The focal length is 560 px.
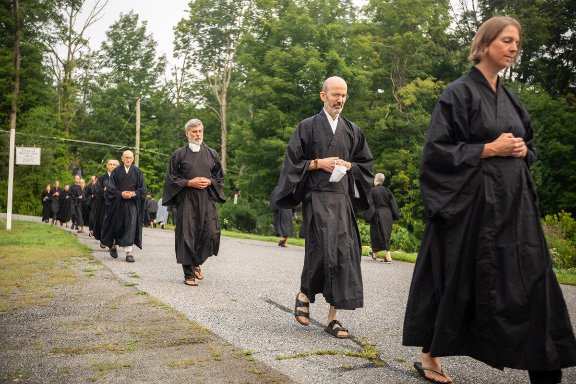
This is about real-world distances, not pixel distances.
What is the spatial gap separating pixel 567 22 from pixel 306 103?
14716 mm

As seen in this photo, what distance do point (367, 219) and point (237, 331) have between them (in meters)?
7.65

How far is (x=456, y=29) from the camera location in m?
35.0

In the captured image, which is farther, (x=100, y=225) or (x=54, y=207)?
(x=54, y=207)

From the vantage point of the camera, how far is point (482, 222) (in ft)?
11.0

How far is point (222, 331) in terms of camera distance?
4.86m

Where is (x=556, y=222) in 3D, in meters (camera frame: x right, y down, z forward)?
(7.54, 0.87, 15.63)

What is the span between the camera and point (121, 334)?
184 inches

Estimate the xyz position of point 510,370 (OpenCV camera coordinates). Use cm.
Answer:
(158, 127, 395)

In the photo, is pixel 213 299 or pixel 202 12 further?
pixel 202 12

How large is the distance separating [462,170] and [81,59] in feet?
164

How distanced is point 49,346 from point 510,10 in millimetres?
30687

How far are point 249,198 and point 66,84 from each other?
19.1 m

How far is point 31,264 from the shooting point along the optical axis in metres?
9.40

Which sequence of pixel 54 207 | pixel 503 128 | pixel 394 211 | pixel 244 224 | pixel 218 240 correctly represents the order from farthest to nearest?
pixel 244 224, pixel 54 207, pixel 394 211, pixel 218 240, pixel 503 128

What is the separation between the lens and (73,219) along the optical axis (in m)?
25.5

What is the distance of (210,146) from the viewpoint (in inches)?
1833

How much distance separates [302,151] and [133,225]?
6.42 metres

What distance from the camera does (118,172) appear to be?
11258 millimetres

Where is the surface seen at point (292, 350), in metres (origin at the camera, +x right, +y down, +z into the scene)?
(0.03, 1.21, 4.27)

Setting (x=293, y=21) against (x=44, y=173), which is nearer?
(x=293, y=21)

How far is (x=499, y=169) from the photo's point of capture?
11.1ft

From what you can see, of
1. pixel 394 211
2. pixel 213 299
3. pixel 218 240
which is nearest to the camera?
pixel 213 299
